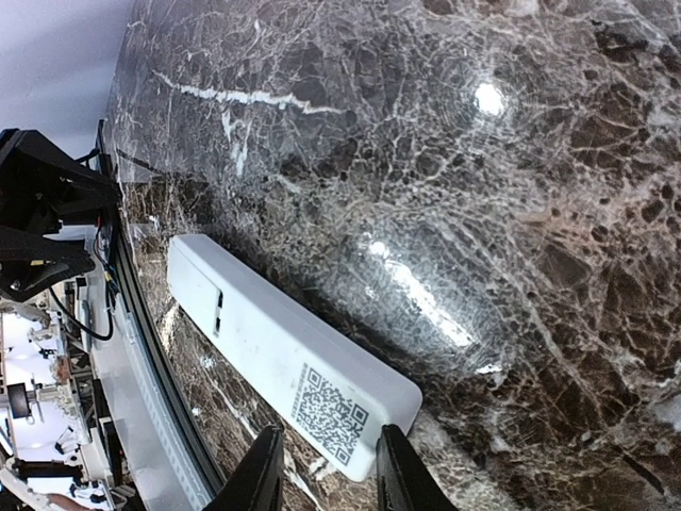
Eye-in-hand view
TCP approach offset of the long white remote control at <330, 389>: 16 millimetres
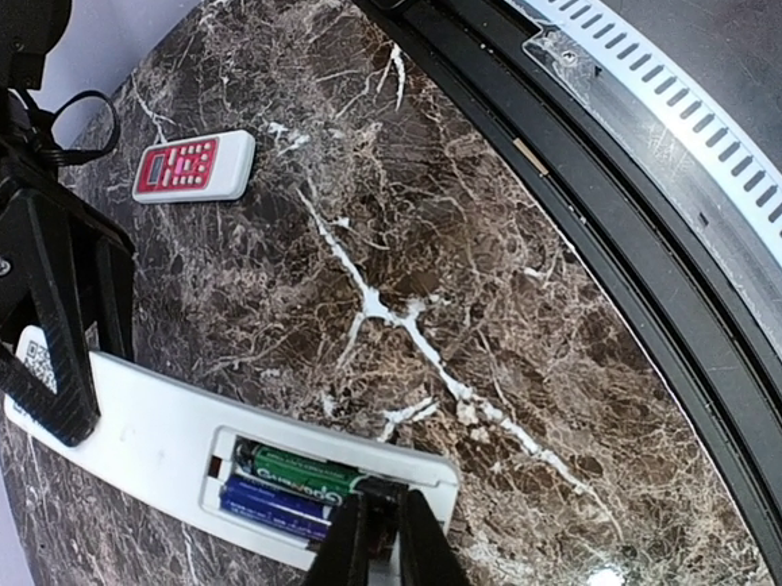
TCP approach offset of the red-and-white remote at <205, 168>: 278 millimetres
